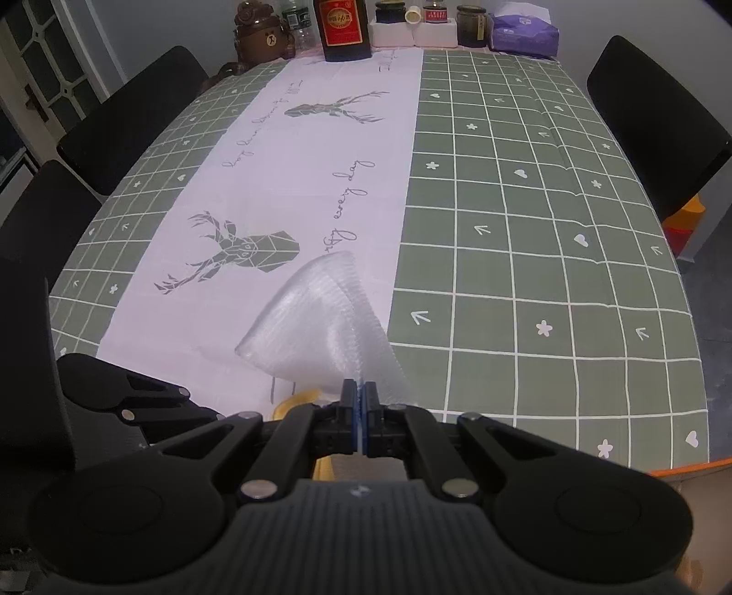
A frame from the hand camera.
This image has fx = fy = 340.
Compute the depth of point 540,59 in camera coordinates. Use a full sentence. Answer: Point 540,59 has a depth from the camera of 509 millimeters.
Compute the depth of the tablecloth near 525,228 in camera coordinates. Use a full sentence. Answer: The tablecloth near 525,228 has a depth from the camera of 286 millimeters.
Compute the depth of the red label near 341,27 in camera coordinates. Use a full sentence. Answer: The red label near 341,27 has a depth from the camera of 492 millimeters.
Compute the depth of the bear-shaped jar near 260,34 in camera coordinates. Use a full sentence. Answer: The bear-shaped jar near 260,34 has a depth from the camera of 570 millimeters.
